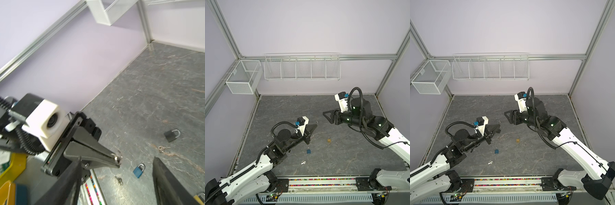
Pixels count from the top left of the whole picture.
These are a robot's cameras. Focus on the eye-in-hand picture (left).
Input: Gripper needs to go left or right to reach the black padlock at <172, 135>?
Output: right
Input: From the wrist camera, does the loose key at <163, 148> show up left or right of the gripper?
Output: right
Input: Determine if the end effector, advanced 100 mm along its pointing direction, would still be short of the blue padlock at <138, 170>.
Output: yes
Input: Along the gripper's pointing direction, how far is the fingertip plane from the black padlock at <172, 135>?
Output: around 244 mm
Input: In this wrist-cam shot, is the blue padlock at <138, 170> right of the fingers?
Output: yes
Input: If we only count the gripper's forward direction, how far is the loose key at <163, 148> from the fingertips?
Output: around 223 mm
